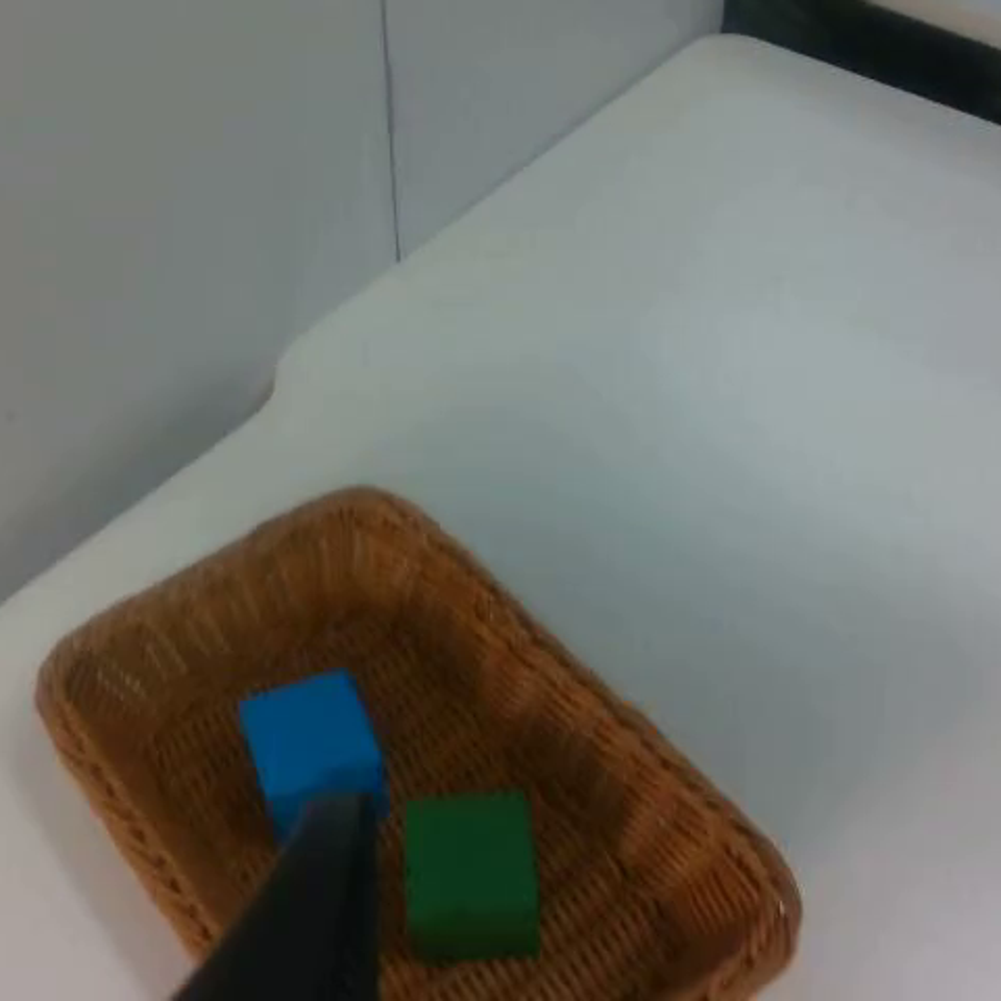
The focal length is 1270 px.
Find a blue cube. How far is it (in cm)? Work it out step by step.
Pixel: (309, 743)
Opposite edges: (258, 773), (375, 737)
Span in pixels = √((375 - 258)² + (773 - 737)²) = 122 px
Physical span ≈ 5.0 cm
Depth = focal length × physical span / span in pixels = 1270 × 5.0 / 122 = 52.0 cm
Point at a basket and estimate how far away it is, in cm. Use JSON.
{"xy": [349, 505], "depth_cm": 61.5}
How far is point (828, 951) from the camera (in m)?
0.527
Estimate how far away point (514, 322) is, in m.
0.798
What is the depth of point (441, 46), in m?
0.761
